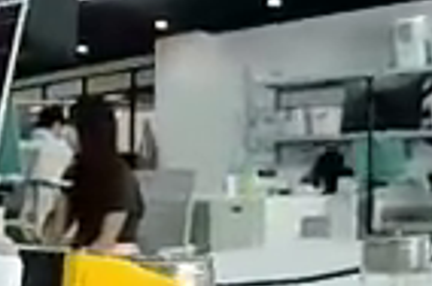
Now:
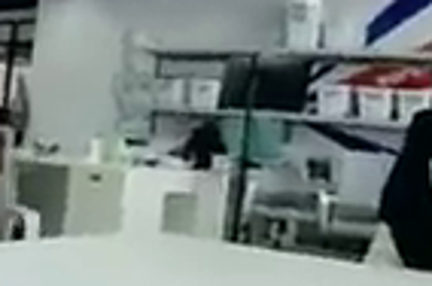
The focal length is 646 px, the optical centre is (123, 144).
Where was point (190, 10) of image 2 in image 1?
[302, 41]
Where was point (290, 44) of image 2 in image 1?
[400, 64]
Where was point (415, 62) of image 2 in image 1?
out of view
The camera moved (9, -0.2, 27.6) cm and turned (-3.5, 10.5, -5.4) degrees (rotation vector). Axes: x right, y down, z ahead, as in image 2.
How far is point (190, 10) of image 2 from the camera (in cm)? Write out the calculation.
In image 1: (302, 41)
Lens distortion: too large to triangulate
Depth by eye ≈ 566.1 cm
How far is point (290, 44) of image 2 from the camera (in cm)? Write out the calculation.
In image 1: (400, 64)
Lens distortion: too large to triangulate
Depth by eye ≈ 510.4 cm
